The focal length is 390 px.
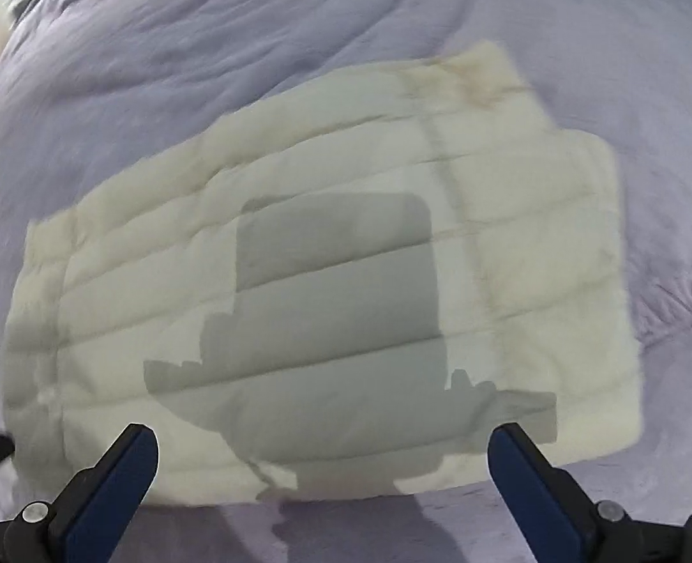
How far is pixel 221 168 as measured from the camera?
259 millimetres

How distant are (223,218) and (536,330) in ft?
0.64

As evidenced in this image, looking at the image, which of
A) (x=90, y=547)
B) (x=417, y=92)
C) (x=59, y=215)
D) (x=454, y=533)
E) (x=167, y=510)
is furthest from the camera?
(x=59, y=215)

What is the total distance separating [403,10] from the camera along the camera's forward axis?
0.29 meters

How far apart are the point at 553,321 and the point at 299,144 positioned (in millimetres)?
182

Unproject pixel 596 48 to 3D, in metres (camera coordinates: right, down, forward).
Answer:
(0.208, -0.197, 0.232)

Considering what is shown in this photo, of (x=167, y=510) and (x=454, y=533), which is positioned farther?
(x=167, y=510)

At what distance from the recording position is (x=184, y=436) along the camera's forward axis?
0.20 metres

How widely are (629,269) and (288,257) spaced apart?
19.8cm

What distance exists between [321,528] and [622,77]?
1.204ft

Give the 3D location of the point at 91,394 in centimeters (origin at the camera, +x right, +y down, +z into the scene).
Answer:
(-18.0, 7.7, 22.7)

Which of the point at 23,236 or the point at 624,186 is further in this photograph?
the point at 23,236

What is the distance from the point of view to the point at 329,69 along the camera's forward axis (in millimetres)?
259

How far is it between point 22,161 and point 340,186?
546 millimetres

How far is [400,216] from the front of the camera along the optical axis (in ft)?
0.67

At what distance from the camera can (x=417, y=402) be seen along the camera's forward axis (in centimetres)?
17.4

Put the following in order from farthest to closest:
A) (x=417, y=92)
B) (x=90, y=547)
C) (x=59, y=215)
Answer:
(x=59, y=215)
(x=417, y=92)
(x=90, y=547)

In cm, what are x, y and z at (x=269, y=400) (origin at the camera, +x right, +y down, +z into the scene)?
(-3.9, 6.1, 19.4)

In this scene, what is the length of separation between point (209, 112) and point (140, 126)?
0.08 m

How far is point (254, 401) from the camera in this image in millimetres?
196

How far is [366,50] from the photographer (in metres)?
0.26

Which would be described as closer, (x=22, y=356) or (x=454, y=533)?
(x=454, y=533)

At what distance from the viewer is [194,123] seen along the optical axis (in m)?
0.29
